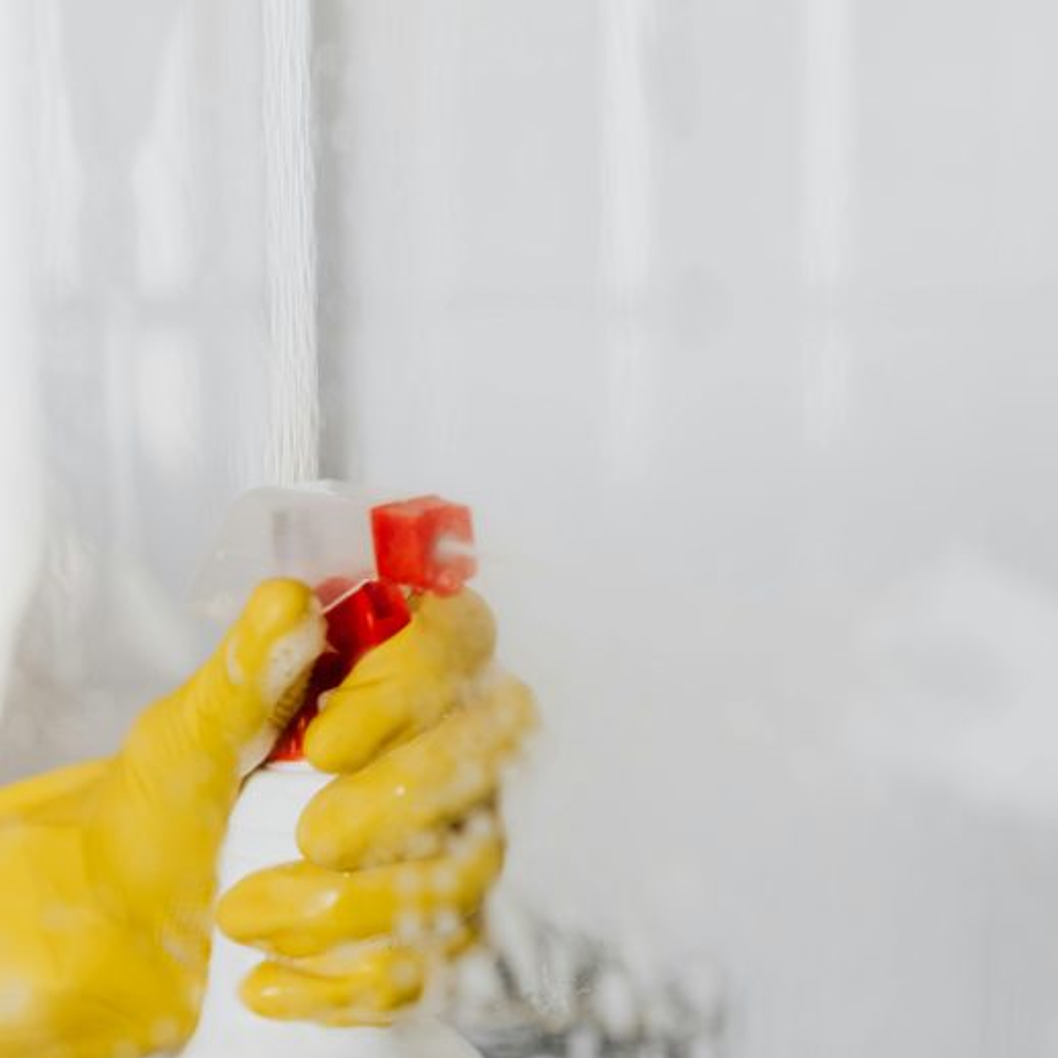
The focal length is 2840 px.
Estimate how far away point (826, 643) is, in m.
0.698
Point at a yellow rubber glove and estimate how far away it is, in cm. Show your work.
Location: (390, 824)
Endpoints: (308, 1016), (484, 604)
Span in pixels = √((484 - 308)² + (1016 - 604)²) = 448 px
Actual span ≈ 10.0 cm
Distance = focal length × actual span / span in pixels = 2840 × 10.0 / 448 = 63.4 cm
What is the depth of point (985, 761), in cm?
69.5
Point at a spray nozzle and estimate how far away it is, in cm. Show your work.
Location: (339, 567)
Endpoints: (192, 598), (471, 541)
Span in pixels = √((471 - 192)² + (598 - 541)²) = 285 px
Actual span ≈ 6.7 cm
Distance = focal length × actual span / span in pixels = 2840 × 6.7 / 285 = 66.8 cm
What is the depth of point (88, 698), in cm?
79.6
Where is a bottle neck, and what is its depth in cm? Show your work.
Location: (245, 857)
Endpoints: (210, 1034), (284, 763)
Span in pixels = √((284 - 210)² + (1034 - 763)²) = 281 px
Actual span ≈ 6.3 cm
Distance = focal length × actual span / span in pixels = 2840 × 6.3 / 281 = 63.7 cm
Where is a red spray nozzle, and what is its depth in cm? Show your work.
Location: (382, 598)
Endpoints: (270, 757), (453, 502)
Span in pixels = √((453 - 270)² + (757 - 502)²) = 314 px
Actual span ≈ 7.1 cm
Distance = focal length × actual span / span in pixels = 2840 × 7.1 / 314 = 64.2 cm
